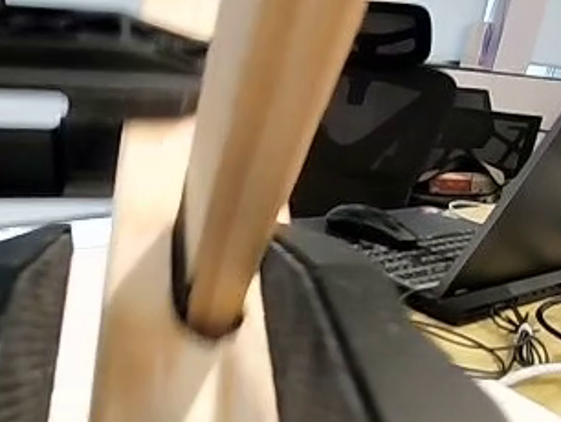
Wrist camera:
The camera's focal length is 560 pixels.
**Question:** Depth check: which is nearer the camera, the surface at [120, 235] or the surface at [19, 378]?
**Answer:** The surface at [19, 378]

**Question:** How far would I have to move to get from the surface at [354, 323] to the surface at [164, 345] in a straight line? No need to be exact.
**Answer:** 43 mm

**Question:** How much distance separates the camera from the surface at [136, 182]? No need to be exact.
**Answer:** 122 mm

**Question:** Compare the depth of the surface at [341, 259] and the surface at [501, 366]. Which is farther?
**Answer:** The surface at [501, 366]

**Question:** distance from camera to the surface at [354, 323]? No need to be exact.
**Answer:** 69 mm

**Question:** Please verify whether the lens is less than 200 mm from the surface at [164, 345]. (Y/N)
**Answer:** Y

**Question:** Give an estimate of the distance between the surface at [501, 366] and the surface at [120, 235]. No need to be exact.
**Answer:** 466 mm

